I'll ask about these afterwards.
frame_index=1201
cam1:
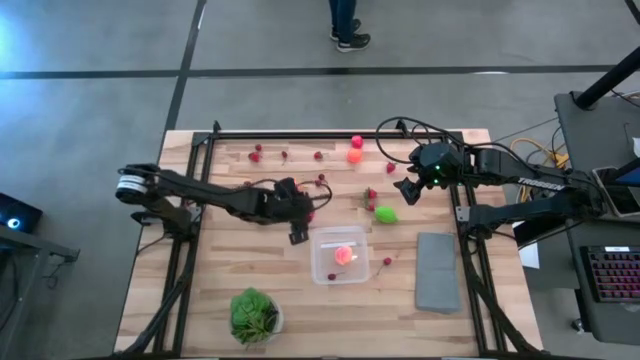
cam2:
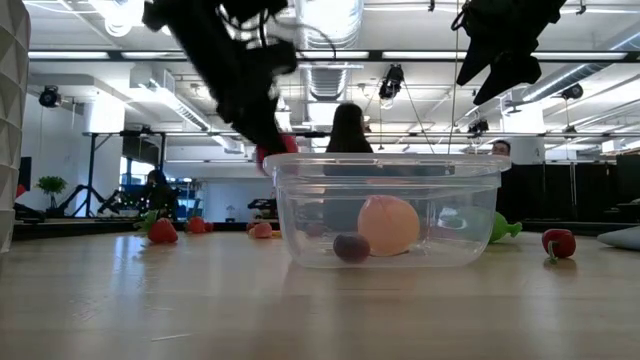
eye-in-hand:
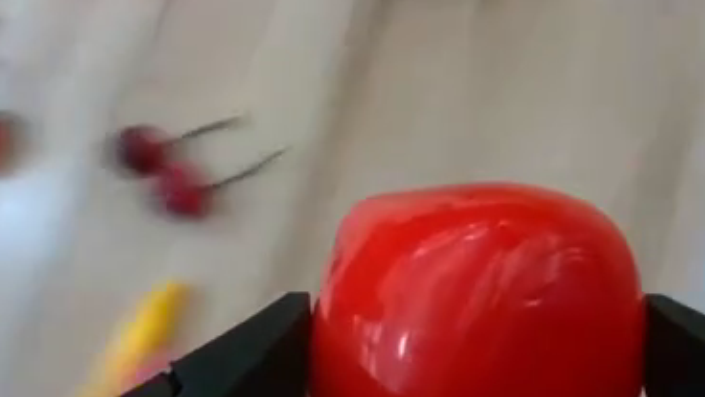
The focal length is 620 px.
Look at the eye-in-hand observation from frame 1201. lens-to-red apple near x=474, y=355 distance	80 millimeters
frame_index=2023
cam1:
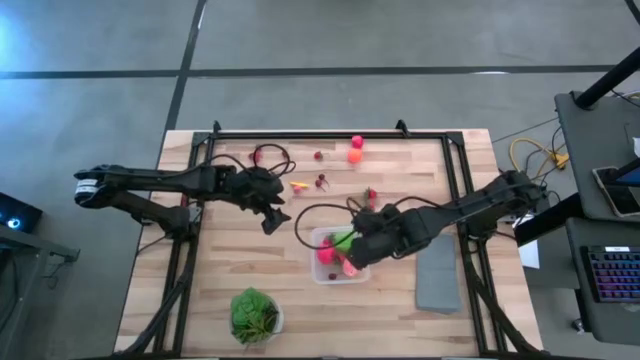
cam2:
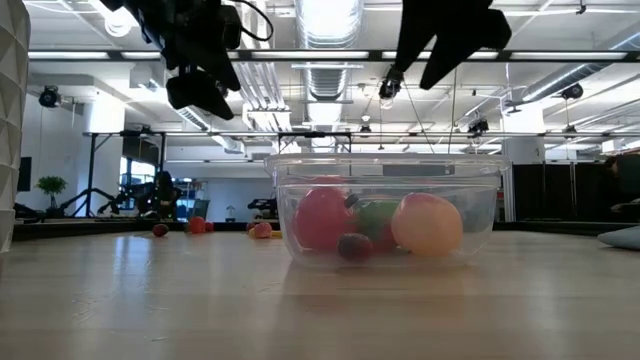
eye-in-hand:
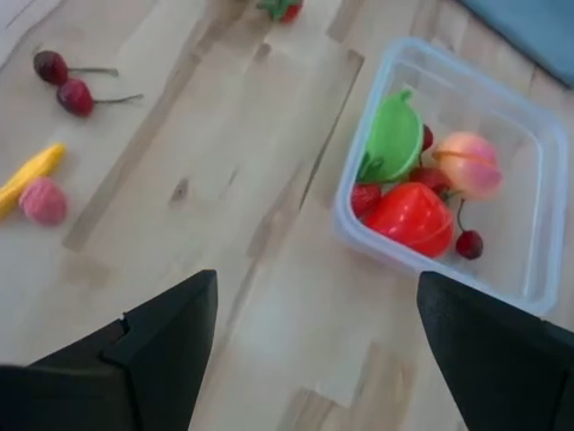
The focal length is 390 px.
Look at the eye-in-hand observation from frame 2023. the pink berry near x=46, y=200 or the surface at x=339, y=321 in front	the pink berry near x=46, y=200
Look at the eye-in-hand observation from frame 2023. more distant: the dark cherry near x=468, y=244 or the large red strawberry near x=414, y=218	the dark cherry
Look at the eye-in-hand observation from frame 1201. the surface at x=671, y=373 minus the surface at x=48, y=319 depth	-174 millimeters
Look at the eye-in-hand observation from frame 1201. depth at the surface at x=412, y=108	242 millimeters
